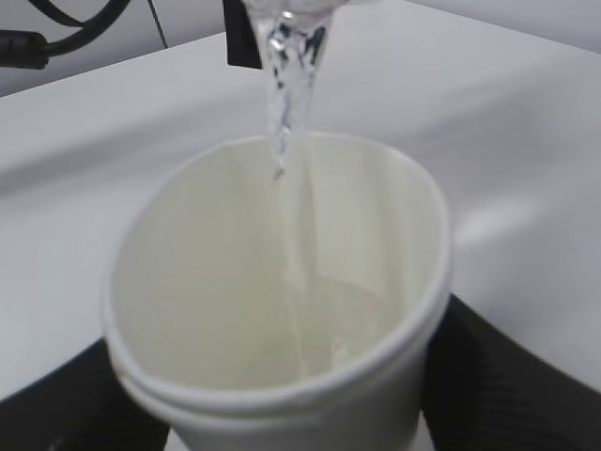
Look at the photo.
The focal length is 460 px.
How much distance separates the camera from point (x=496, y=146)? 12.3 inches.
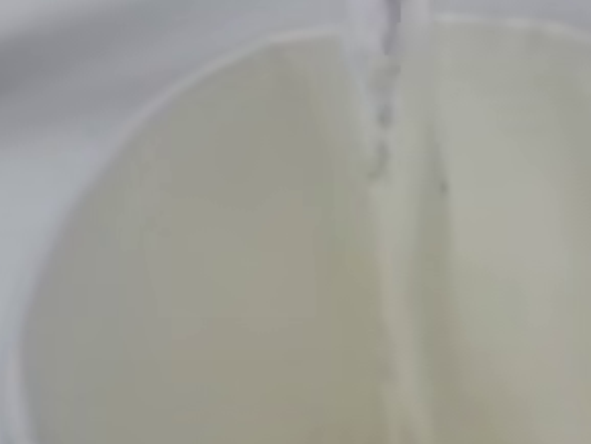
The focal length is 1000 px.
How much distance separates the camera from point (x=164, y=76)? 15.8 inches.
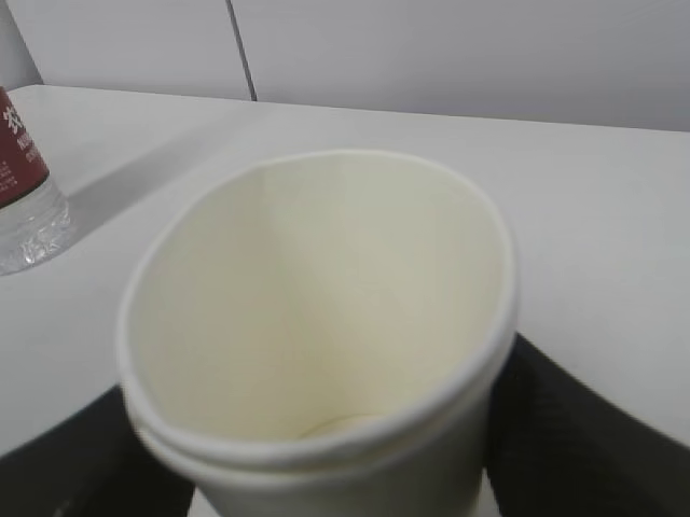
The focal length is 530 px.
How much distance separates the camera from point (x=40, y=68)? 27.2 inches.
